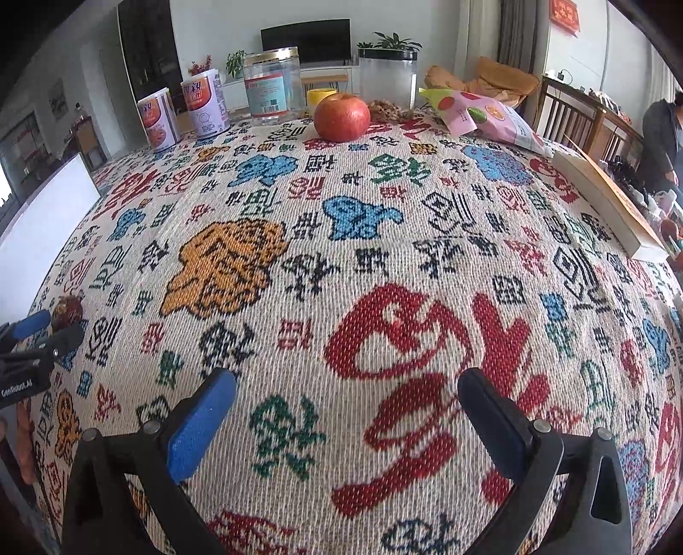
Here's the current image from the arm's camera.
- What depth does the camera see the snack bag located at 482,115 at? Report lengths in inches. A rough figure will do. Write numbers in words.
- ten inches
- Which lies at the greater depth: the spot at pixel 179,263 or the red apple located at 341,117?
- the red apple located at 341,117
- Find how much deeper the spot at pixel 430,128 is than the spot at pixel 309,190 in this image. Report lengths in inches. A rough figure will do. Write numbers in words.
- four inches
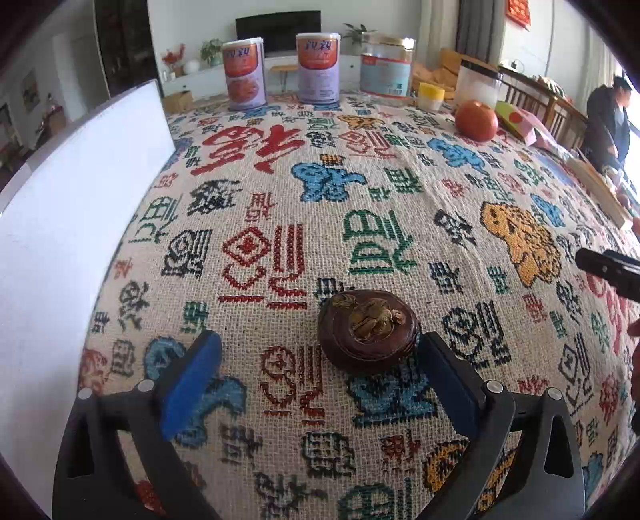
- What depth does the camera see the patterned tablecloth located at 360,192 at? Report lengths in inches. A rough figure will do. Write numbers in words.
- seven inches
- Which lies at the greater depth: the red apple located at 476,120 or the dark brown round fruit located at 368,332?
- the red apple
